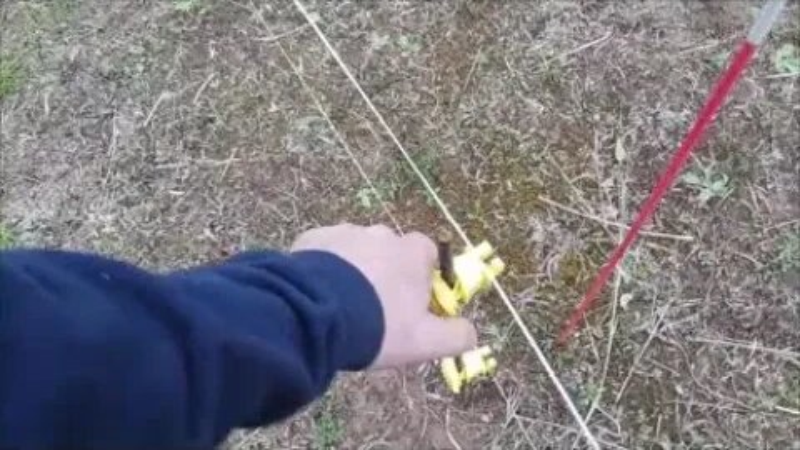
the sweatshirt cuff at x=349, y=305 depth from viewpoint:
1.31 metres.
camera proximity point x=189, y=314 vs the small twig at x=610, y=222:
Point x=189, y=314.
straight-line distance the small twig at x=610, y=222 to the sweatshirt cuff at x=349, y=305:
0.63 metres.
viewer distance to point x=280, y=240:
1.90 metres.
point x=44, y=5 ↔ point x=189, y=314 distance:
0.96 metres.
